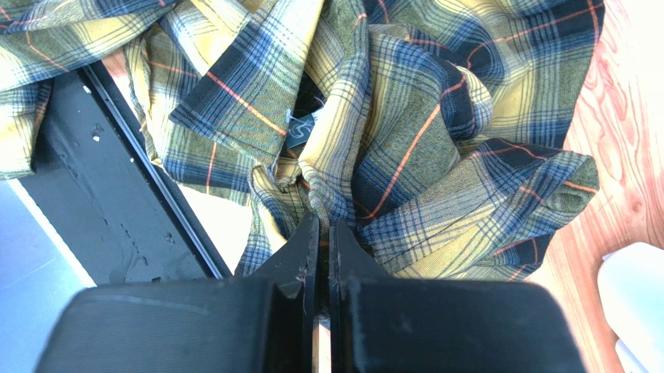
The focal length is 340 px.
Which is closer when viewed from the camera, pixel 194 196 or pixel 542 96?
pixel 542 96

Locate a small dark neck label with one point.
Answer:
(300, 132)

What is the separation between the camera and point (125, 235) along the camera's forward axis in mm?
334

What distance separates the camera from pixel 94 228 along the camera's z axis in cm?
33.3

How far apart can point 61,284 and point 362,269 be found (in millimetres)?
408

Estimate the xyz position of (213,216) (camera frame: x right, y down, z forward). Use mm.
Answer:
(-110, 30, 324)

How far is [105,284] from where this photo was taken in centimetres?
34.9

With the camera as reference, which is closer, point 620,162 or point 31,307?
point 620,162

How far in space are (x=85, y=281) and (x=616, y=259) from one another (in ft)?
1.672

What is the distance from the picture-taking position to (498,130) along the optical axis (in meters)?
0.255

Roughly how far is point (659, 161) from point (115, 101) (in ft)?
1.557

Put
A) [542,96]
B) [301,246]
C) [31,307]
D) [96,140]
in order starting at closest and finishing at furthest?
[301,246]
[542,96]
[96,140]
[31,307]

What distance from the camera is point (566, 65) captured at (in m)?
0.245

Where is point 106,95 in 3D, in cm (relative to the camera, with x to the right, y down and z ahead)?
(-20.2, -8.2, 30.1)

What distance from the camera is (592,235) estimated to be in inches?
11.80

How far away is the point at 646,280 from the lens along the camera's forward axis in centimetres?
25.0

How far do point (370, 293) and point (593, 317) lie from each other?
1.321 ft

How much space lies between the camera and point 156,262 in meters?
0.341
